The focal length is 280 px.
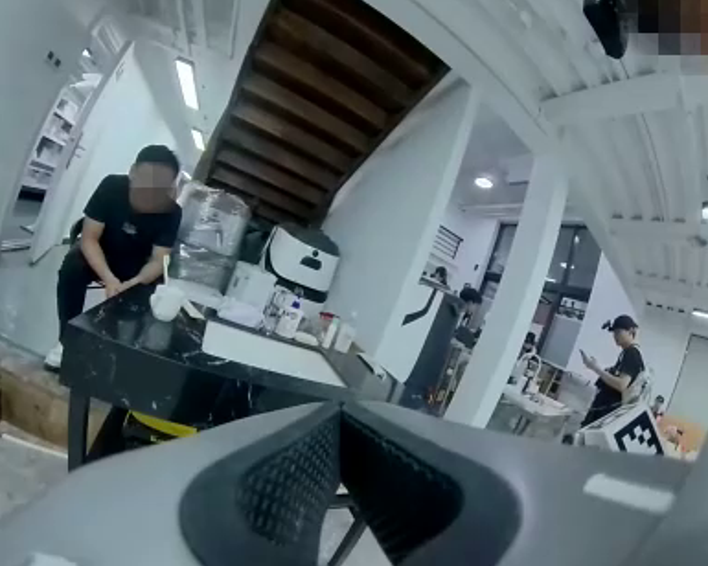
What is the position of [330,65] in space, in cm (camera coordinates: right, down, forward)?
(-16.8, -161.3, 171.8)

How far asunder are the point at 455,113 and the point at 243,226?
5.688 ft

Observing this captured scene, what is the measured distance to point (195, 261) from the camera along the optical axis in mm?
1779

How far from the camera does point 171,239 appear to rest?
1.23 meters

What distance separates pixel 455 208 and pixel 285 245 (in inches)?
207.26

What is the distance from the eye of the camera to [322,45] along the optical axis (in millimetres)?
1539

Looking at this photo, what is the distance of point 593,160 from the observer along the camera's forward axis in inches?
81.25

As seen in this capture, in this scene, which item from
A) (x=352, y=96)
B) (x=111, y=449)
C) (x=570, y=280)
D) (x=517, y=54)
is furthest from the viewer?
(x=570, y=280)

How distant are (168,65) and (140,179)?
9.921 ft

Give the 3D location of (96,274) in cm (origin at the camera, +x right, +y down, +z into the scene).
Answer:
(-117.1, -2.8, 98.6)

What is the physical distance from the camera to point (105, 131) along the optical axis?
193.7 cm

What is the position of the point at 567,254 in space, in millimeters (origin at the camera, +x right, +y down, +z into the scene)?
(5446, -686, 6094)

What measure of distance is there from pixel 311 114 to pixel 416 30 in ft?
3.46

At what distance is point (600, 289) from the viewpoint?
528.7cm

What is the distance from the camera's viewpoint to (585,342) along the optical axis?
525.1cm

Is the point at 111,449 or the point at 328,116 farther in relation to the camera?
the point at 328,116

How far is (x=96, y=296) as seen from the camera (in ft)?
3.78

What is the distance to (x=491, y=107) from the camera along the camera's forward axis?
1.69 m

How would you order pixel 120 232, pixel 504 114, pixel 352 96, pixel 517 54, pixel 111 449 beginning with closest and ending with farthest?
pixel 111 449
pixel 120 232
pixel 517 54
pixel 504 114
pixel 352 96

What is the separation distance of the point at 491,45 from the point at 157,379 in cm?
227.6

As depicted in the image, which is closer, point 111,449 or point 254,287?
point 111,449

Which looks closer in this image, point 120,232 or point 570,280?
point 120,232

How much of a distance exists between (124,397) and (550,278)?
805.5cm
